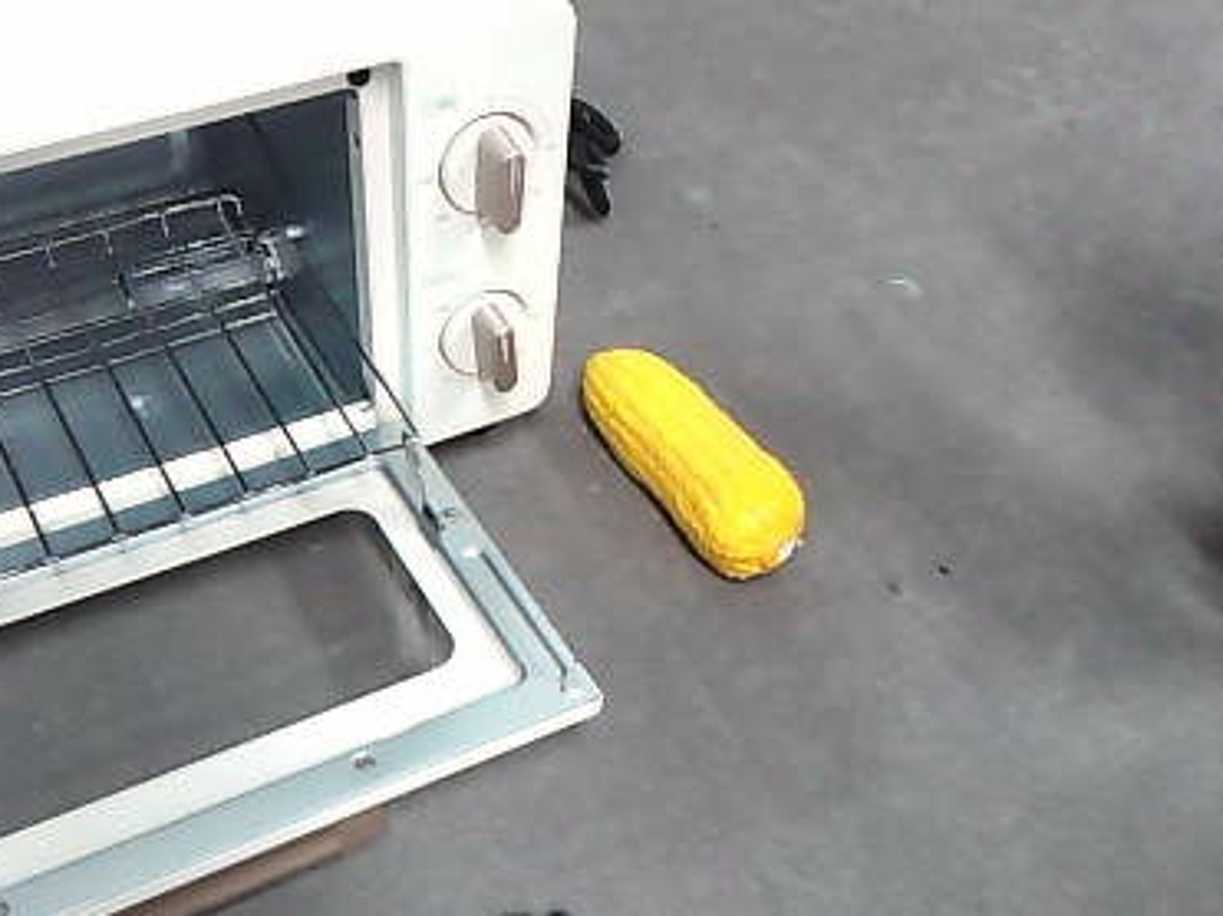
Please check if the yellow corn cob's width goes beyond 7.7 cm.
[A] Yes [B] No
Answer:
[B] No
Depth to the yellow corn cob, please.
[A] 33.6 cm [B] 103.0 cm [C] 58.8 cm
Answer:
[C] 58.8 cm
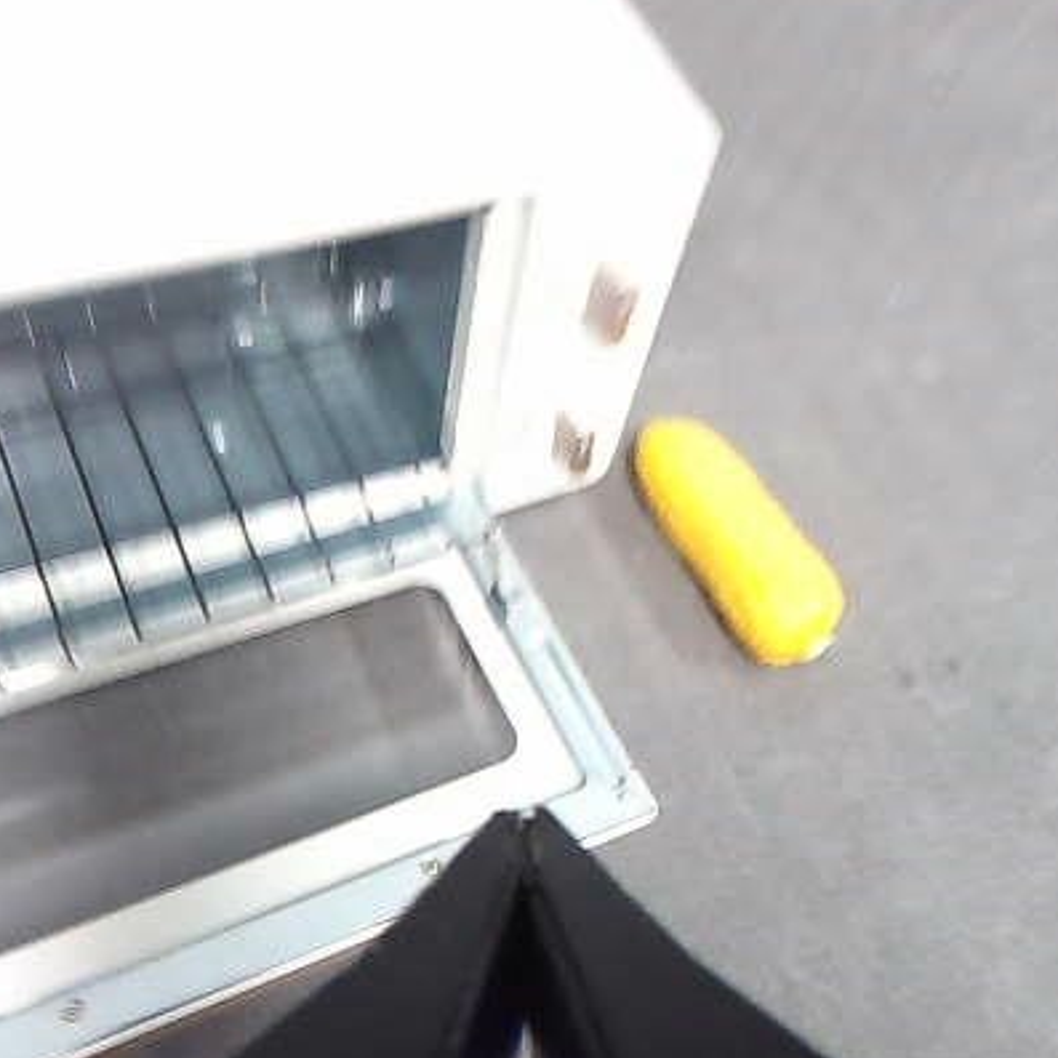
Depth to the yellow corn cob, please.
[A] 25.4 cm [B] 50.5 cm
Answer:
[B] 50.5 cm
